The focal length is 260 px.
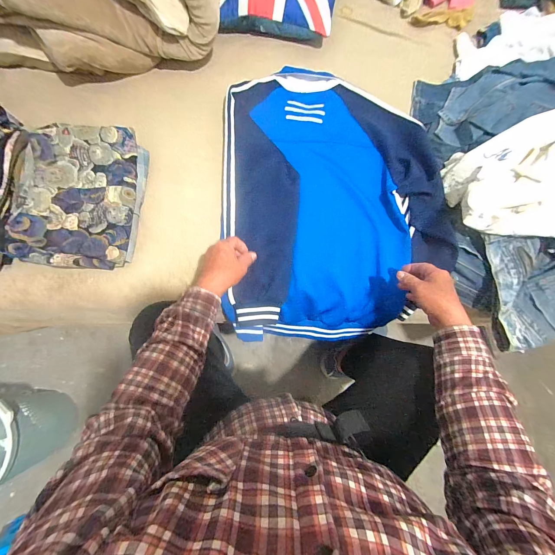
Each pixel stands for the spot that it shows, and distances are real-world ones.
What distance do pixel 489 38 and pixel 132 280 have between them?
1189 mm

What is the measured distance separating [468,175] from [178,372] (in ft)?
2.352

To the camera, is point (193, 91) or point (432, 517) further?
point (193, 91)

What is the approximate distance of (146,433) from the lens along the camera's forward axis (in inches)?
11.62

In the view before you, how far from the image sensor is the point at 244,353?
881mm

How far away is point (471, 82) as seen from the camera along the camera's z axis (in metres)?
0.685

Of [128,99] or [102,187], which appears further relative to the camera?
[128,99]

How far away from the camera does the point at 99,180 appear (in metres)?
0.571

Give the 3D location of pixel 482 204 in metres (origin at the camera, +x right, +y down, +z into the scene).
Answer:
(0.438, -0.156, 0.552)

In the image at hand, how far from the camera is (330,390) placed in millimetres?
813

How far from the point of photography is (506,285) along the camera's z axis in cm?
54.2

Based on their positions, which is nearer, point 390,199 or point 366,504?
point 366,504

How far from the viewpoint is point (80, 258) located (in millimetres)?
557

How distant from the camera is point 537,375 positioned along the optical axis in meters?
0.890

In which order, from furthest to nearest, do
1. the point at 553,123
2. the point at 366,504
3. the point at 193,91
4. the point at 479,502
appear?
the point at 193,91 → the point at 553,123 → the point at 479,502 → the point at 366,504

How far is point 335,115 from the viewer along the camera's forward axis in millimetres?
689

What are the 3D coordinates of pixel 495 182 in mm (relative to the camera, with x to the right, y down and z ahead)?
(458, -199, 544)

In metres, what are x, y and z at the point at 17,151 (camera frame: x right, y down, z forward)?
(-0.552, -0.267, 0.548)

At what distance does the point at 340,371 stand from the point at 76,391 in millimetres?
873

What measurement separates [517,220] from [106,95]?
1031 mm

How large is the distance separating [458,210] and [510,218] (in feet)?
0.328

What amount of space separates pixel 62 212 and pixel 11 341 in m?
0.632

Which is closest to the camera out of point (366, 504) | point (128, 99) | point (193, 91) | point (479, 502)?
point (366, 504)
